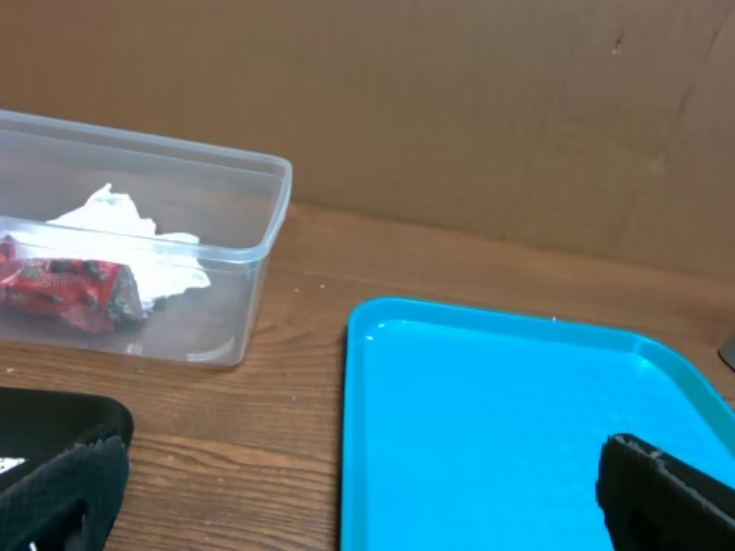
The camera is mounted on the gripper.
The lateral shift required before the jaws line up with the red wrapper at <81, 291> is 6.9 inches to the left.
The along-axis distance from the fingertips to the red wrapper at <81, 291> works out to 7.9 inches.
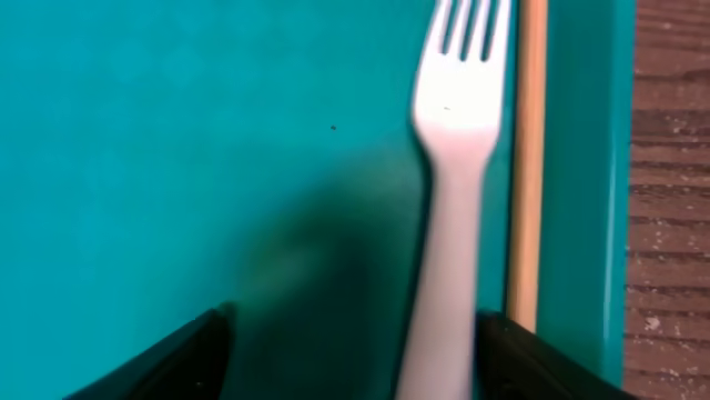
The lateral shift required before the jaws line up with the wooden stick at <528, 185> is 2.0 inches to the right.
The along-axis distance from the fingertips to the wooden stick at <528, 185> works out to 0.9 inches.
